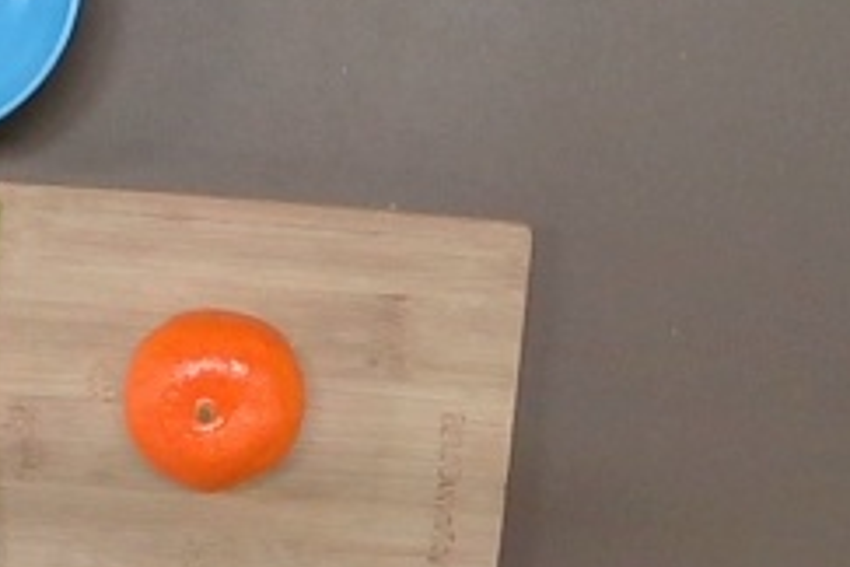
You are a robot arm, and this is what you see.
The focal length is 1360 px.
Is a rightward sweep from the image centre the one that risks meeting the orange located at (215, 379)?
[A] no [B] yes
[A] no
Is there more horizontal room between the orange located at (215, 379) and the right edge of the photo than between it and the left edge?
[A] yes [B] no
[A] yes
